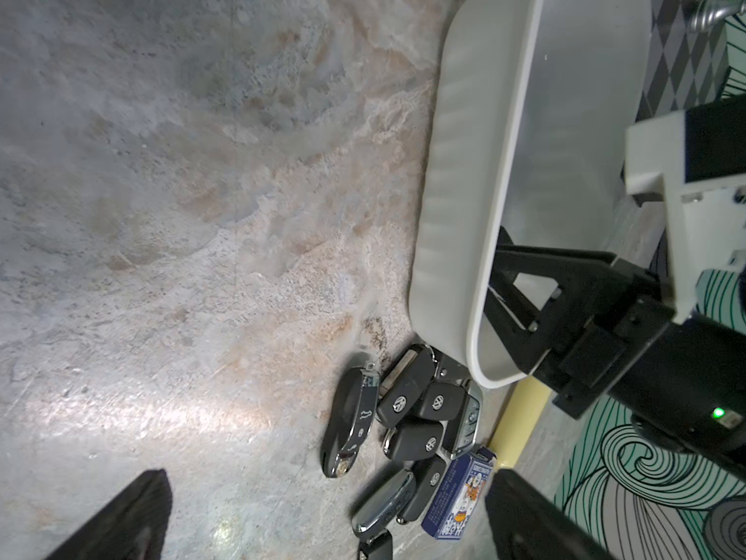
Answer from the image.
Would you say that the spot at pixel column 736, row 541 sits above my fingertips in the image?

No.

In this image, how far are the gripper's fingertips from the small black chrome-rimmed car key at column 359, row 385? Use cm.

Looks like 12.9 centimetres.

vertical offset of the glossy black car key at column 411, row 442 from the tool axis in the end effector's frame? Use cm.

The gripper's vertical error to the glossy black car key at column 411, row 442, expressed in its own frame, is 13.8 centimetres down.

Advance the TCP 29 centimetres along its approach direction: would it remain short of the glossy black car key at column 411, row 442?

No.

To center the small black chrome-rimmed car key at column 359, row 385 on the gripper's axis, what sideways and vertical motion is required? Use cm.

It's 2.2 centimetres to the right and 6.2 centimetres down.

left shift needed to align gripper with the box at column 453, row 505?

No.

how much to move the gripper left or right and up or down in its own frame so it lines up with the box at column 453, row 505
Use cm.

To center the box at column 453, row 505 on the tool axis, the gripper moves 13.4 centimetres to the right and 25.0 centimetres down.

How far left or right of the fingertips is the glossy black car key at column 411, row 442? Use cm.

Should be 7.1 centimetres to the right.

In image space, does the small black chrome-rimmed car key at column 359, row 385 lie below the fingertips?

No.

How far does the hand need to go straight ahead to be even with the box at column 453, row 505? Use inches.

Looks like 6.0 inches.

